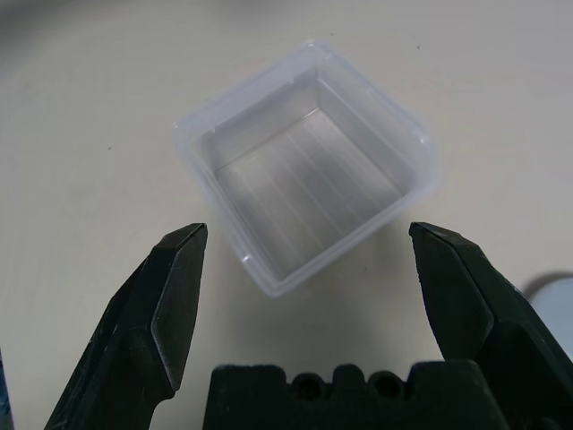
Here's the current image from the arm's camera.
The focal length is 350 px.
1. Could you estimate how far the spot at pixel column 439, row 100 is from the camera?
Approx. 19.1 cm
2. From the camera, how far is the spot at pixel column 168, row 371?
Approx. 7.8 cm
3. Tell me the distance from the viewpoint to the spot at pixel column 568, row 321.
Approx. 13.4 cm
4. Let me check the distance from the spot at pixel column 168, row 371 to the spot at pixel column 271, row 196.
Approx. 11.8 cm
